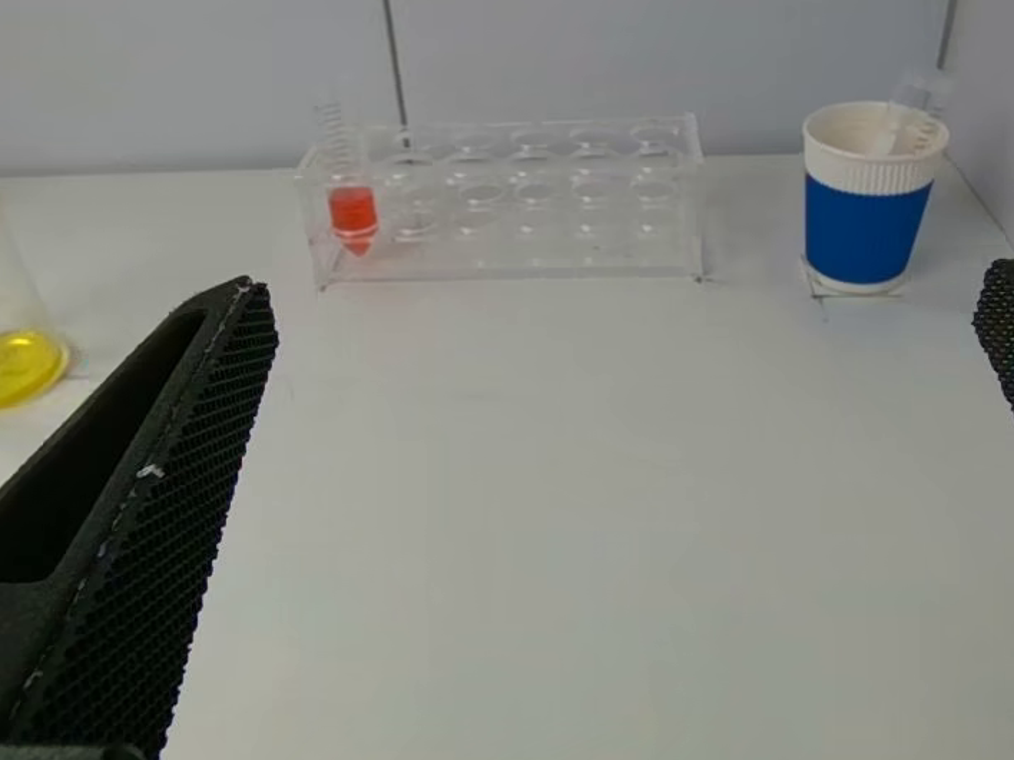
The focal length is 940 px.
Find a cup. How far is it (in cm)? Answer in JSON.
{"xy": [868, 172], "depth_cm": 48.5}
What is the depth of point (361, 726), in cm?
33.3
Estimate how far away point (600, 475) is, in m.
0.430
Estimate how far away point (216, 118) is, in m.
0.712
